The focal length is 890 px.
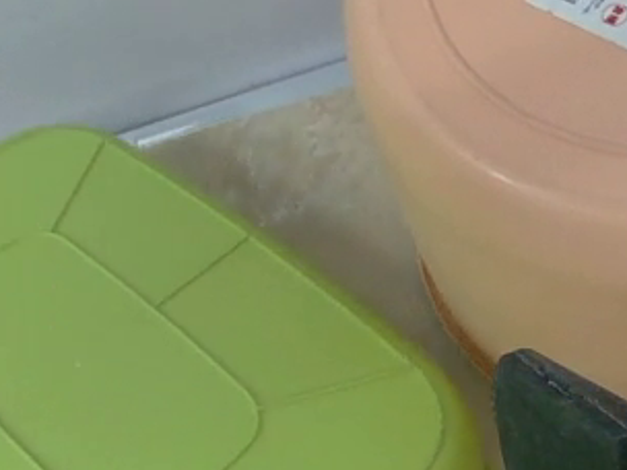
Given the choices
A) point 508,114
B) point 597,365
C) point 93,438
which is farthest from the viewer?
point 93,438

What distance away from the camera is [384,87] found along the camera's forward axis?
0.27 m

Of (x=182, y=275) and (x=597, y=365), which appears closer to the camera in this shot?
(x=597, y=365)

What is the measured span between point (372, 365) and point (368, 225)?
145 millimetres

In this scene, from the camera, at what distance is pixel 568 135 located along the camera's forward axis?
0.24 metres

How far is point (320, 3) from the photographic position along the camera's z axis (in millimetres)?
524

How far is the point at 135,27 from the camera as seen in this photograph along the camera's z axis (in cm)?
51.7

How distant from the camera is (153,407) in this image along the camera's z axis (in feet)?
1.22

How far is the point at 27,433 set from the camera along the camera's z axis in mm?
357

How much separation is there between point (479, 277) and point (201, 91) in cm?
32.9

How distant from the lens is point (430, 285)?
48.3cm

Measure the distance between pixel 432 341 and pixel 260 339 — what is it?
12.5 cm

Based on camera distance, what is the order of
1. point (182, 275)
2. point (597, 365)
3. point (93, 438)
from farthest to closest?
1. point (182, 275)
2. point (93, 438)
3. point (597, 365)

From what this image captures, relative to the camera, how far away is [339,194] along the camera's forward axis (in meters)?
0.53

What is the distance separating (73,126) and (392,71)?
0.27 m

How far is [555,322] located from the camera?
28.9 centimetres

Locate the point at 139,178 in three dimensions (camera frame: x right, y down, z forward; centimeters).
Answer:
(-9.3, -3.0, 46.6)

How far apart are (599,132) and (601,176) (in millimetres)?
12

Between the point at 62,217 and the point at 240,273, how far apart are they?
9.6cm

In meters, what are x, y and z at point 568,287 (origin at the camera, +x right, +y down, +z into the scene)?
(0.072, 0.015, 0.262)

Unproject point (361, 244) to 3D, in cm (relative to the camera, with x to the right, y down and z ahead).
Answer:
(2.6, 0.6, 52.0)
